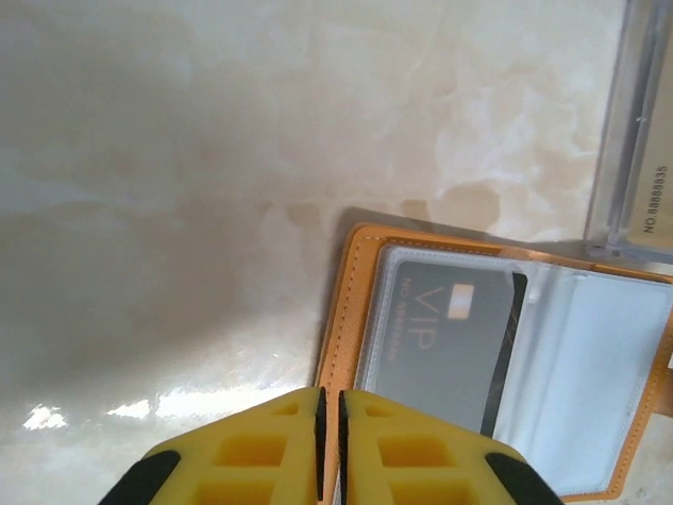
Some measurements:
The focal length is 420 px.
1. Along the viewing direction, how far away is the point at (332, 391)?
Approximately 4.9 in.
2. depth of the point at (430, 144)
Approximately 5.0 in.
3. Distance of the point at (252, 56) from the lens?
Approximately 4.0 in.
4. What's the distance to the point at (413, 397) from the camera position?
Approximately 5.1 in.
5. Can you tell how far the point at (165, 458) is from the camera?
Approximately 2.4 in.
6. whats closer to the camera the point at (435, 79) or the point at (184, 180)
The point at (184, 180).
